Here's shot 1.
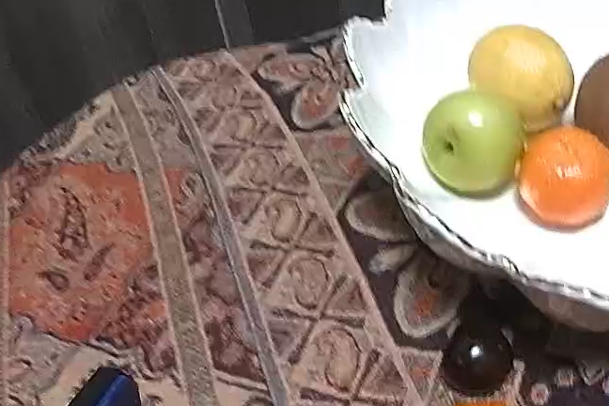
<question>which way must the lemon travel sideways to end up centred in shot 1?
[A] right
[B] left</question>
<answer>[B] left</answer>
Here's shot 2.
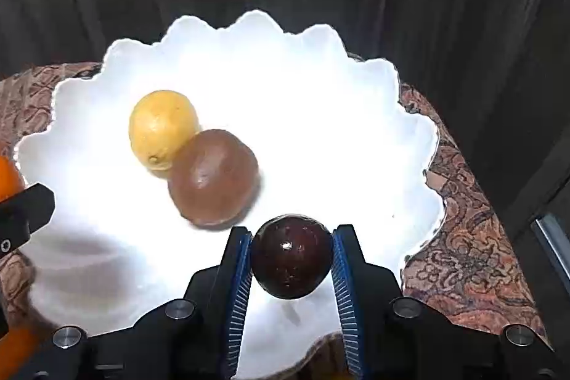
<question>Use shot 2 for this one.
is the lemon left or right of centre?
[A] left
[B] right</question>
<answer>[A] left</answer>
